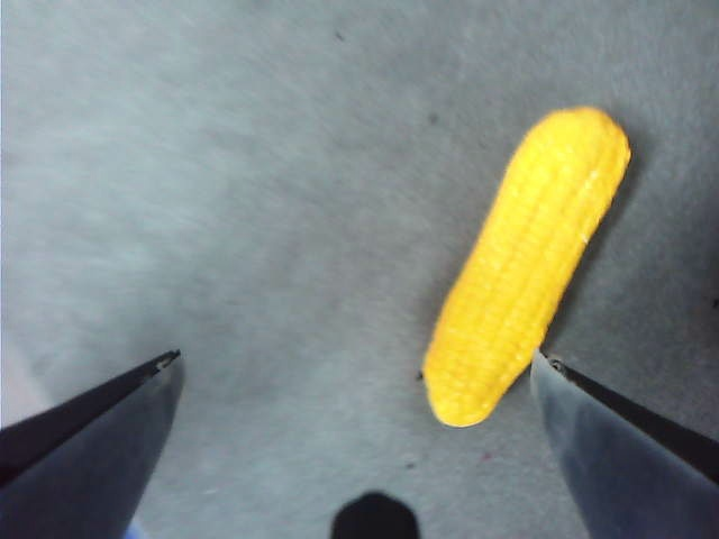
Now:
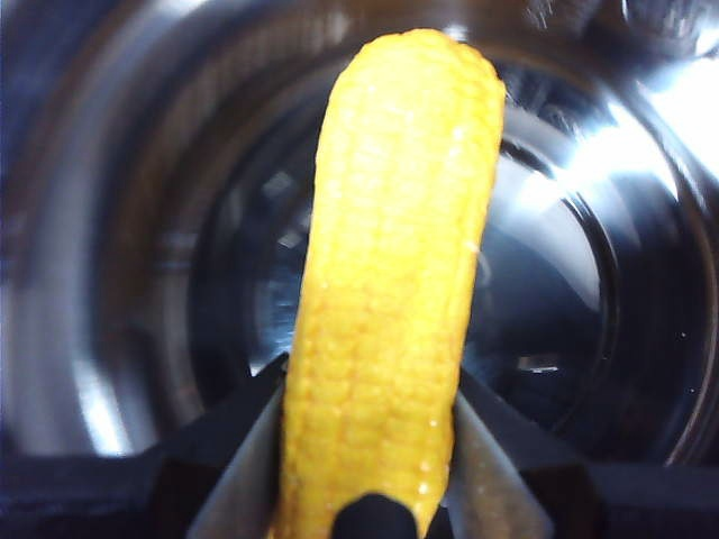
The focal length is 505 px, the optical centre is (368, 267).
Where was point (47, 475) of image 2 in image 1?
on the gripper
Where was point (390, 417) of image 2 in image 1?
moved
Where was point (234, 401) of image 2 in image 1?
on the gripper
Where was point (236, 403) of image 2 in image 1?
on the gripper
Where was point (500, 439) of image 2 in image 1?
on the gripper
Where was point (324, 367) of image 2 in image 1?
moved
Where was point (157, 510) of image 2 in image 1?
on the gripper
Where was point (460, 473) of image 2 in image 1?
on the gripper
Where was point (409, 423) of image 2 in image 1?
moved
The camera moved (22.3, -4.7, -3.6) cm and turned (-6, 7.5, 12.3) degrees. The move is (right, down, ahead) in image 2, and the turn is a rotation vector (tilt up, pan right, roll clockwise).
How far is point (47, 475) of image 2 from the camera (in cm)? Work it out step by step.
Same point in image 1: it moves with the camera, so can't triangulate
Estimated depth ≈ 5.5 cm
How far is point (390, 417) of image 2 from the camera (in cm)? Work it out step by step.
Same point in image 1: it moved, so can't triangulate
Estimated depth ≈ 9.4 cm
